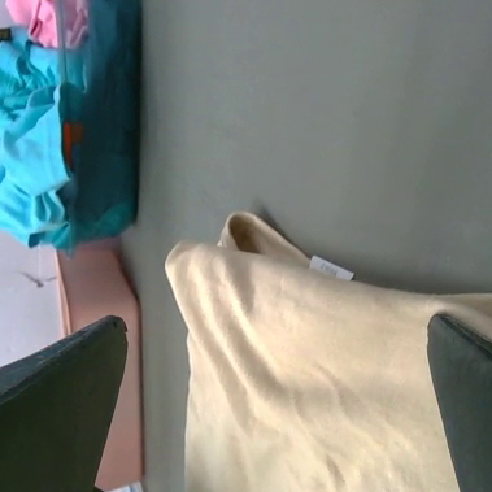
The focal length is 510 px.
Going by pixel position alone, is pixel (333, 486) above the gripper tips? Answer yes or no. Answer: No.
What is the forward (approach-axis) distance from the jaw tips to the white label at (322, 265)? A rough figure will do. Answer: About 6 centimeters, forward only.
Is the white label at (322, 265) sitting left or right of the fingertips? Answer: The answer is right.
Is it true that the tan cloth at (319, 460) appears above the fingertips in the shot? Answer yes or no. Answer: No.
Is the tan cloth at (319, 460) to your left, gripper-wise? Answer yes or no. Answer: No
